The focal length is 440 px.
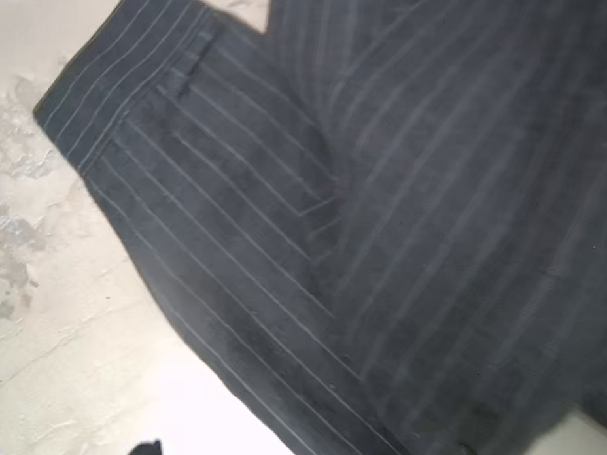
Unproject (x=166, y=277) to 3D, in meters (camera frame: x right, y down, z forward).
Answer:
(-0.067, 0.023, 0.217)

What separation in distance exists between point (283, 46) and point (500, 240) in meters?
0.130

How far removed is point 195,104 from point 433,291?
0.488 ft

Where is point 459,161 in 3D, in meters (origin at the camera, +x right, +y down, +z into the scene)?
(0.057, -0.022, 0.161)

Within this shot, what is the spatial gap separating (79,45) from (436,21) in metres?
0.192

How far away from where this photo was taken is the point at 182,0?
0.785 ft

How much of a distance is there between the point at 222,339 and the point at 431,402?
0.324ft

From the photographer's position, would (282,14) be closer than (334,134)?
No

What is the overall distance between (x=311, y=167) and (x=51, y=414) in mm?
171

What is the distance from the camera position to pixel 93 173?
0.763ft

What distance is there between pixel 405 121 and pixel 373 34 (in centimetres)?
4.6

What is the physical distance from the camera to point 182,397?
0.207 m

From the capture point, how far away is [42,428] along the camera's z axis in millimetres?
217

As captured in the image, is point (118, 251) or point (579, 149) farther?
point (118, 251)

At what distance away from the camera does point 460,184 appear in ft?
0.522

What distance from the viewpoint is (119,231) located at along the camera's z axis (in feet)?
0.740

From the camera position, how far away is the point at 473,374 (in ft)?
0.485

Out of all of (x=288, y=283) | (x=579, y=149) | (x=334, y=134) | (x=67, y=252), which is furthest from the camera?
(x=67, y=252)

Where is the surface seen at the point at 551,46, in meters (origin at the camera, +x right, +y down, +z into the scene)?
(0.095, -0.065, 0.169)

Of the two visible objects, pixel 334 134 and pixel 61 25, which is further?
pixel 61 25

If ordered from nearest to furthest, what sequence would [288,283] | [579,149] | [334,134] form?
[579,149], [334,134], [288,283]

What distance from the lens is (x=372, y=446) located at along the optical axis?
0.614 feet

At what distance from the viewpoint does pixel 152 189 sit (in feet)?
0.740
